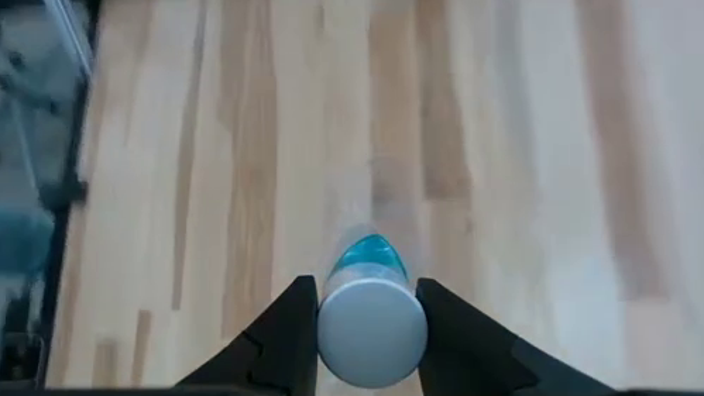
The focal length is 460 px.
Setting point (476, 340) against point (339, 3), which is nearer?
point (476, 340)

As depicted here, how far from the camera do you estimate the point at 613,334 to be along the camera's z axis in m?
0.325

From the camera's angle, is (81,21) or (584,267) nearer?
(584,267)

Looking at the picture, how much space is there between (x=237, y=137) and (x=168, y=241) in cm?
12.1

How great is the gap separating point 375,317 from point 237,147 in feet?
1.243

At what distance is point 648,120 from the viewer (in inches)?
14.26

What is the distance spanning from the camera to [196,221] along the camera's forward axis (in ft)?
1.395

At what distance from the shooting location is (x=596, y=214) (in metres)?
0.351

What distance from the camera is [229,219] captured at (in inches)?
16.47

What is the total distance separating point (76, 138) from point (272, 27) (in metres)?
0.250

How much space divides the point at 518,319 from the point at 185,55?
0.415 metres

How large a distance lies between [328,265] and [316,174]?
8.4 centimetres

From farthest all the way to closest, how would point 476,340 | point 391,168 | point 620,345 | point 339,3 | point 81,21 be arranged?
point 81,21 > point 339,3 > point 391,168 > point 620,345 > point 476,340

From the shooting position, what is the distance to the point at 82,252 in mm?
444

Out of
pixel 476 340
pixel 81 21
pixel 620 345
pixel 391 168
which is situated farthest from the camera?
pixel 81 21

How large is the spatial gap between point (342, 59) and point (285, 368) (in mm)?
408

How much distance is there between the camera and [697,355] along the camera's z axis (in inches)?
12.26

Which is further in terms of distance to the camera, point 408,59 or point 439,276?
point 408,59

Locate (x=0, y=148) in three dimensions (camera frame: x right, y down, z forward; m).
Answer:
(-1.255, -0.177, 1.544)

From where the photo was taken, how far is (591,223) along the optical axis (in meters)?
0.349

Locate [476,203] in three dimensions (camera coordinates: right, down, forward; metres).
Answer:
(0.099, 0.005, 0.373)

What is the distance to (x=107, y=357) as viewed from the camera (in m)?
0.405

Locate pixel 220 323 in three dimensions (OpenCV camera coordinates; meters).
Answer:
(-0.116, 0.111, 0.391)
